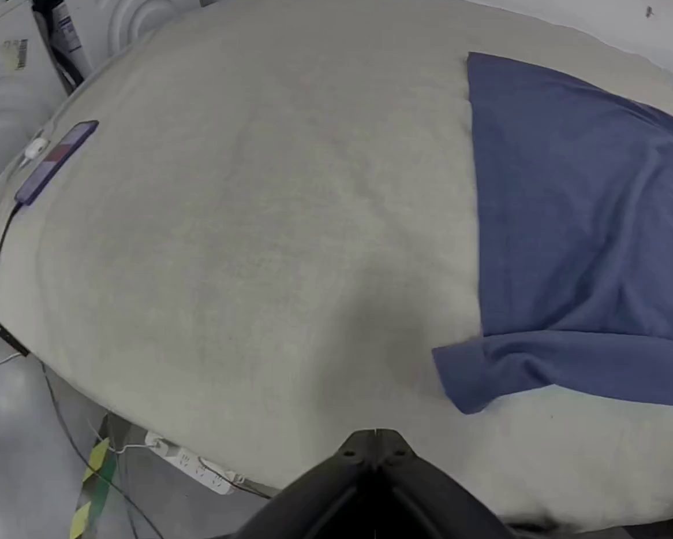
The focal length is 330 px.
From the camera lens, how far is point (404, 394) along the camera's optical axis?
0.528ft

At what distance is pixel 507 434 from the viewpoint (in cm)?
14.9

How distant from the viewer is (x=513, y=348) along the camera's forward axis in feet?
0.520

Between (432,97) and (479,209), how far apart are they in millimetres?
154

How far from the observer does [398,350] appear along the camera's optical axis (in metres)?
0.170

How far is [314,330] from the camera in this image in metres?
0.179

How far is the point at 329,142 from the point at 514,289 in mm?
184

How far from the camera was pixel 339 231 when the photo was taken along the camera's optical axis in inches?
8.26

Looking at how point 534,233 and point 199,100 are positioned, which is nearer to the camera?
point 534,233

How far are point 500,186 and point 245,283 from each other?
19.7 cm

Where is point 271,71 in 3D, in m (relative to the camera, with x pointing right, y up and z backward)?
(-0.086, 0.247, -0.361)

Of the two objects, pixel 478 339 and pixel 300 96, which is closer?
pixel 478 339

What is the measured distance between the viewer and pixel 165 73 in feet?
1.378

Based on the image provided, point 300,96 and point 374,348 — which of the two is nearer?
point 374,348

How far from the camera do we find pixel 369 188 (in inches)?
8.98

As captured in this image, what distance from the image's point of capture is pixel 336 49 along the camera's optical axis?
39.0 cm

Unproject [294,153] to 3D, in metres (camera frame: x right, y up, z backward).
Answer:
(-0.035, 0.094, -0.257)

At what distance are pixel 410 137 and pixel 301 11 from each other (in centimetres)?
55.3

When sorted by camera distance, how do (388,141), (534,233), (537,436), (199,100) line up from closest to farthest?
(537,436), (534,233), (388,141), (199,100)

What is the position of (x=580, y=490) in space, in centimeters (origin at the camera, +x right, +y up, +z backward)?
(14.0, -12.9, -12.5)

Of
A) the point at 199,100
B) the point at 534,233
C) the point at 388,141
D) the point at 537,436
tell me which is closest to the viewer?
the point at 537,436

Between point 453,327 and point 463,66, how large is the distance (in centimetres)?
35.4

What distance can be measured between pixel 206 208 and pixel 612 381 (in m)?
0.298
